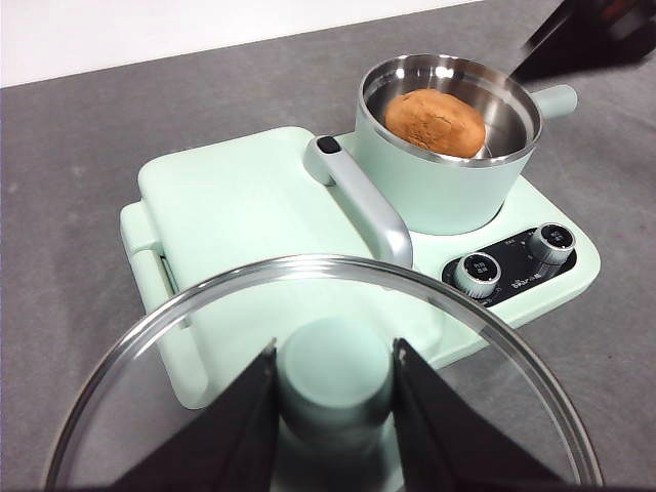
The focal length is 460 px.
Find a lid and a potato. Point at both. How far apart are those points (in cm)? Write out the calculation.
Lid: at (492, 354), depth ~ 17.4 cm
Potato: at (436, 122), depth ~ 39.9 cm
Offset across the image ~ 14.9 cm
Depth offset = 39.9 - 17.4 = 22.5 cm
Total distance = sqrt(offset across the image**2 + depth offset**2) = sqrt(14.9**2 + 22.5**2) = 27.0 cm
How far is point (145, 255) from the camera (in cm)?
35.4
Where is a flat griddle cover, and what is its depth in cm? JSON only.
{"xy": [241, 210], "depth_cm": 37.4}
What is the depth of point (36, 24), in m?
0.563
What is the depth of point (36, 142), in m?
0.534
